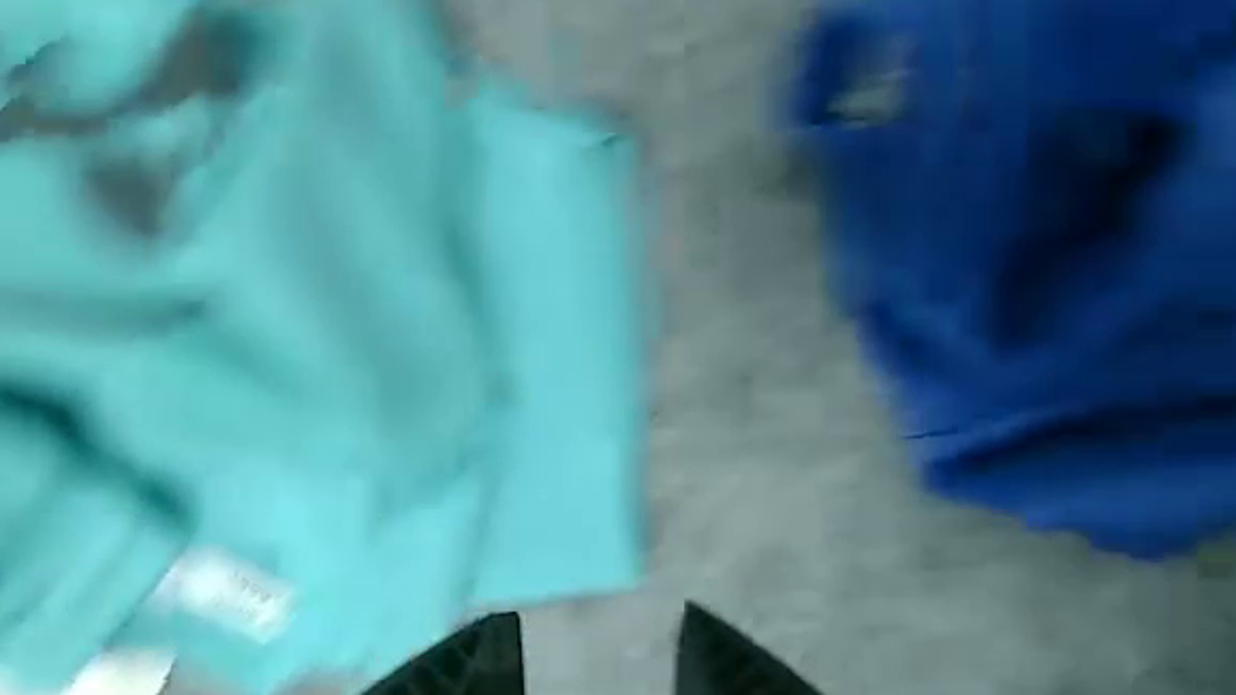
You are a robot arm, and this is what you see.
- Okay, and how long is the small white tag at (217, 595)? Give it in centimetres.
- It comes to about 3.3 centimetres.
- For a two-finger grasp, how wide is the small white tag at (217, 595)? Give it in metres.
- The small white tag at (217, 595): about 0.016 metres.
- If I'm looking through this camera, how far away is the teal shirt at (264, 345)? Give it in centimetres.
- 21.3 centimetres.
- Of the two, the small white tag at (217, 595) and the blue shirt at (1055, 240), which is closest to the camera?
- The blue shirt, by the look of it.
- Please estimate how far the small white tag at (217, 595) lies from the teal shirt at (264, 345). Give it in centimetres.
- My estimate is 7.7 centimetres.
